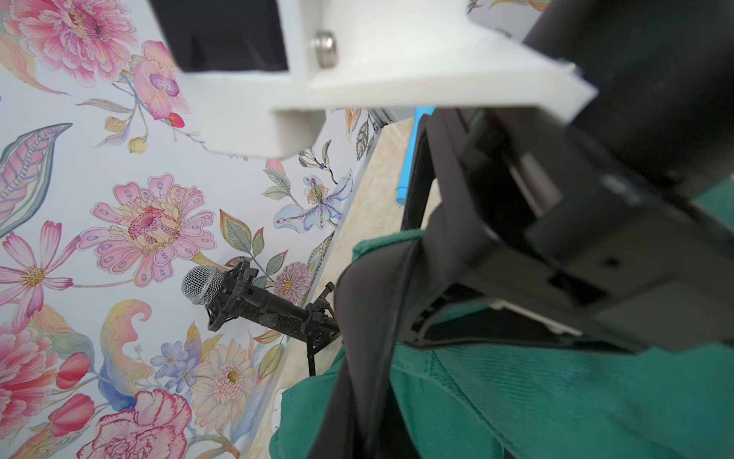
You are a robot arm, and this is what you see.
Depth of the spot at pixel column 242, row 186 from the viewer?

From where the picture was taken, the spot at pixel column 242, row 186 is about 46.4 cm away.

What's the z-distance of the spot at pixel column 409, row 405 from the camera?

Looking through the camera, the spot at pixel column 409, row 405 is about 30.0 cm away.

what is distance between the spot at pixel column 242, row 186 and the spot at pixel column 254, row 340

A straight line from the spot at pixel column 242, row 186 to the spot at pixel column 254, row 340 would be 26.8 cm long.

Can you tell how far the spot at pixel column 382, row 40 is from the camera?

The distance from the camera to the spot at pixel column 382, row 40 is 4.9 cm.

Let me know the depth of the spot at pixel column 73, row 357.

In camera coordinates, the spot at pixel column 73, row 357 has a depth of 32.2 cm.

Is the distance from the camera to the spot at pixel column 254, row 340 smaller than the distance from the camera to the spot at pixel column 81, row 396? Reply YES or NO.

NO

